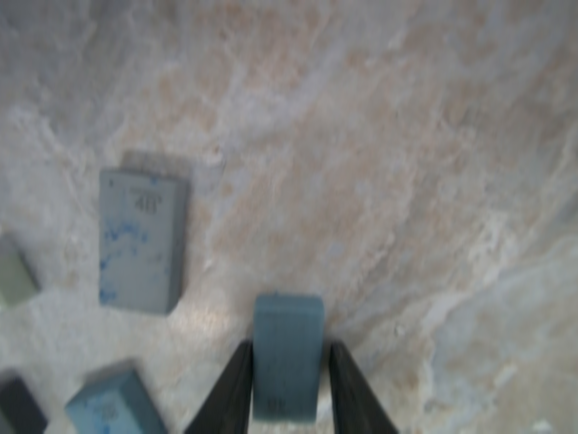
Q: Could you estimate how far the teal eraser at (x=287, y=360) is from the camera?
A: 8.7 centimetres
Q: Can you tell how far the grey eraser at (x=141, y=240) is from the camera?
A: 8.1 centimetres
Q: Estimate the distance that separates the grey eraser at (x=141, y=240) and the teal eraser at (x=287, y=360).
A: 6.3 centimetres
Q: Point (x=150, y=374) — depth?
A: 10.1 centimetres
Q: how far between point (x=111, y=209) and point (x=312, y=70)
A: 7.7 centimetres
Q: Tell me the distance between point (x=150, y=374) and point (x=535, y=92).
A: 17.1 centimetres
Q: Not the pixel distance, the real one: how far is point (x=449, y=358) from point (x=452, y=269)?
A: 3.5 centimetres
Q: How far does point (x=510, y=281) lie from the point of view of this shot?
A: 8.9 centimetres
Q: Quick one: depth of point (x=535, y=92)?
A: 7.8 centimetres
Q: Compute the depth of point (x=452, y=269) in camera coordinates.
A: 8.9 centimetres
